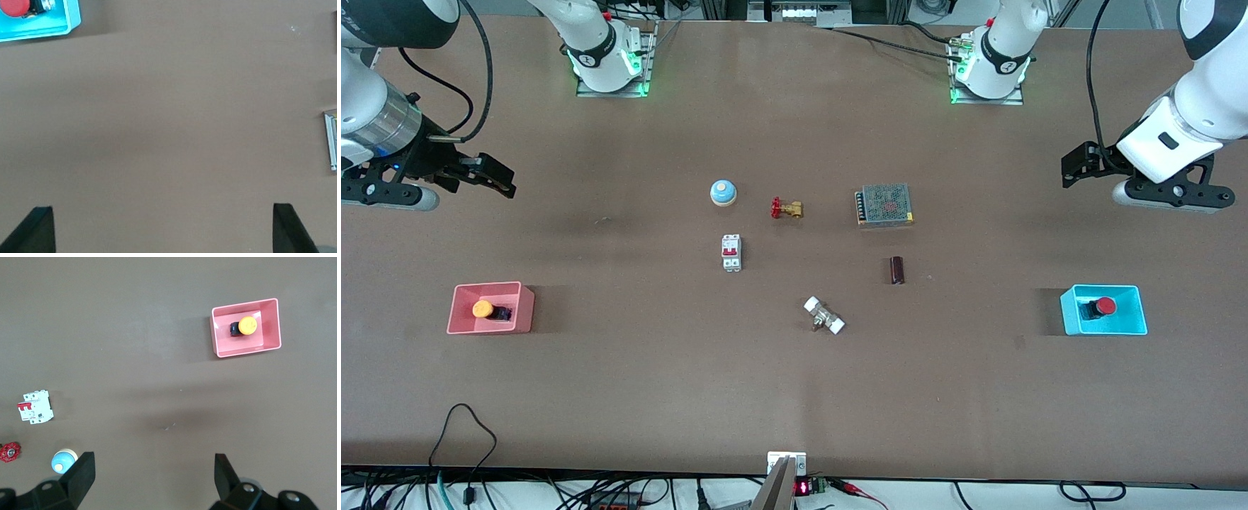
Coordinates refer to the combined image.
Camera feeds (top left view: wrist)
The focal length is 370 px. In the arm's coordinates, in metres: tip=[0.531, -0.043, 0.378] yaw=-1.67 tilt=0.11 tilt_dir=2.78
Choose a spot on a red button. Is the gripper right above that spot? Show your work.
Red button: at (12, 1)
Spot straight below the gripper: (190, 63)
Gap right in the picture ≈ -0.217 m
Gap up in the picture ≈ 0.095 m
Picture right, in the arm's axes = (cos(yaw), sin(yaw)) = (cos(-1.67), sin(-1.67)) = (-0.099, -0.995)
Picture up, in the arm's axes = (-sin(yaw), cos(yaw)) = (0.995, -0.099)
Move = gap right × picture right + gap up × picture up = -0.217 × (-0.099, -0.995) + 0.095 × (0.995, -0.099) = (0.116, 0.207) m
New position = tip + move = (0.531, -0.043) + (0.116, 0.207) = (0.647, 0.164) m
Length of the move = √(0.116² + 0.207²) = 0.237 m
Lined up (within 0.02 m)? 0.237 ≥ 0.02, so no
